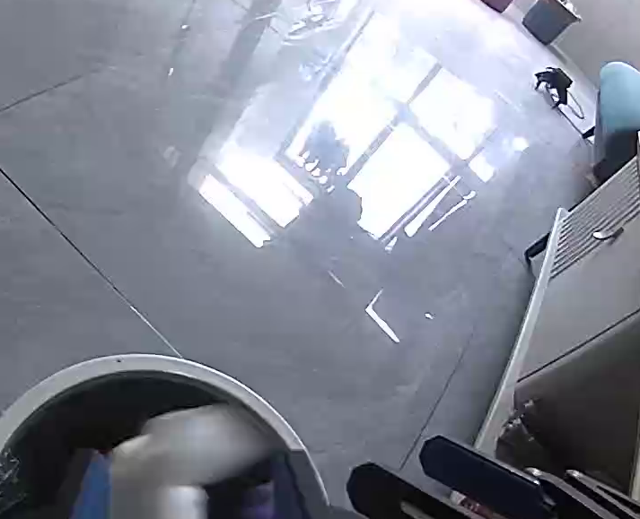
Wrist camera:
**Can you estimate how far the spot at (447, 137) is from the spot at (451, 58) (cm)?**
55.5cm.

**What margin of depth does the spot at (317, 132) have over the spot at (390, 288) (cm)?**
15.0cm.

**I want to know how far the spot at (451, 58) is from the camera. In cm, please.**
177.3cm.

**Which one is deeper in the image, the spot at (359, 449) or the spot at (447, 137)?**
The spot at (447, 137).

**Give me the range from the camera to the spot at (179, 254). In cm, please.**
73.6cm.

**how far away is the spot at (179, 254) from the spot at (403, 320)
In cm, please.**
38.5cm.

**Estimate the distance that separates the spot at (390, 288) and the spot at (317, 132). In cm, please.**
35.4cm.

